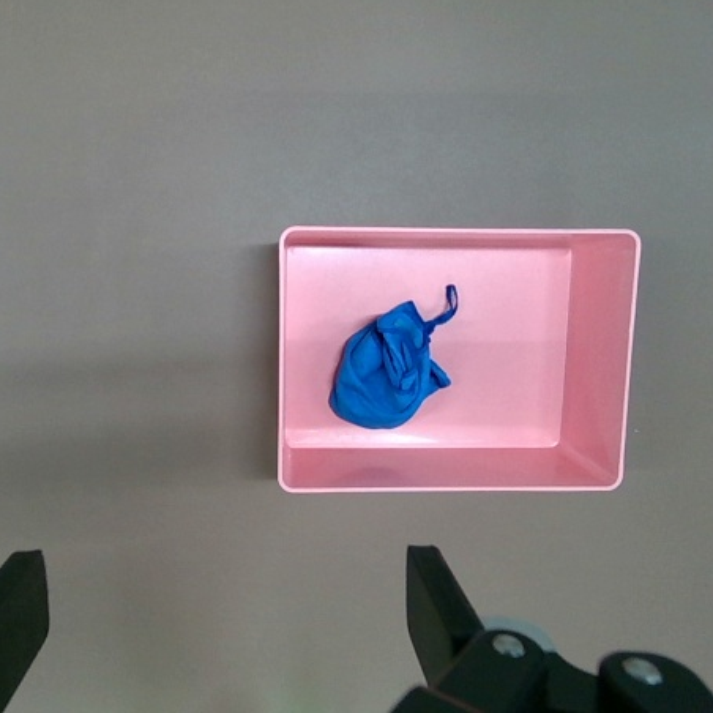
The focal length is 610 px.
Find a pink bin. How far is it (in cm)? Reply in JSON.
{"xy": [535, 349], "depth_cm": 64.5}
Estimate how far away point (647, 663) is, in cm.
9.6
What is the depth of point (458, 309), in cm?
64.0
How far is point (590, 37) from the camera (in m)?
0.602
